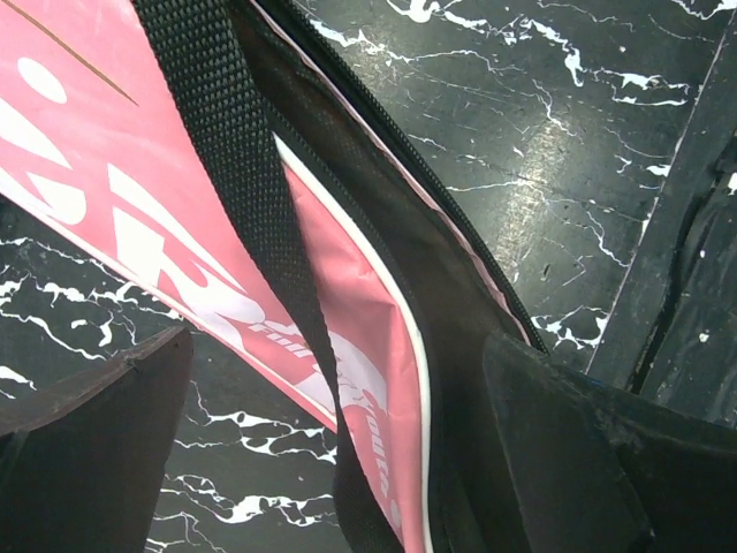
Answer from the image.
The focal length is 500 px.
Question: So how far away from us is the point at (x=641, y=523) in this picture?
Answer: 2.9 in

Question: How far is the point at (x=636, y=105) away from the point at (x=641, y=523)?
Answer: 12.0 in

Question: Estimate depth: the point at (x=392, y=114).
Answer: 12.4 in

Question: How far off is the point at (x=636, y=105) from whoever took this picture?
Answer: 12.3 in

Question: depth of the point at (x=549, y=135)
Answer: 12.4 in

